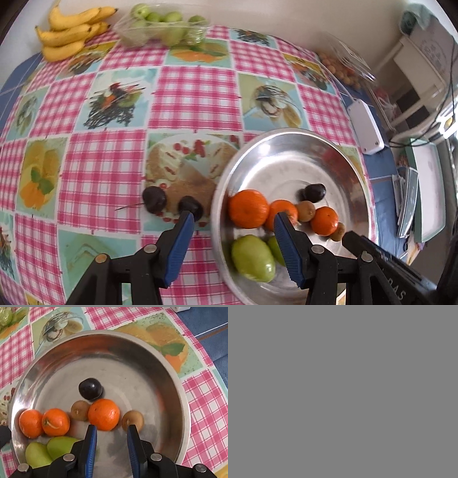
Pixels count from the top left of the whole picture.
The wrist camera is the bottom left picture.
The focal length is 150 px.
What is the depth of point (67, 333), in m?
0.244
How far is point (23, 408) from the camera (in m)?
0.198
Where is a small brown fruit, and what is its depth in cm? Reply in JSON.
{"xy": [132, 420], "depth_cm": 15.8}
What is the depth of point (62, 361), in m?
0.213
